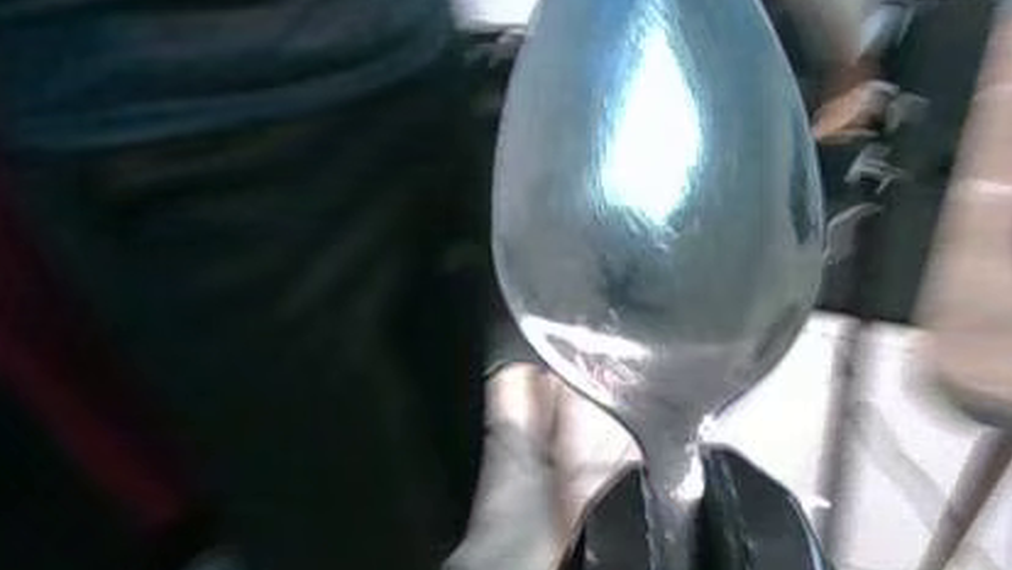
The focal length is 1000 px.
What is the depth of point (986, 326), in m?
0.444
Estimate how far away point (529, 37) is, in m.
0.129
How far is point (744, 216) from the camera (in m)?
0.117
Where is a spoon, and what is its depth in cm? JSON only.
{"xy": [661, 221], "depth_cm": 11.5}
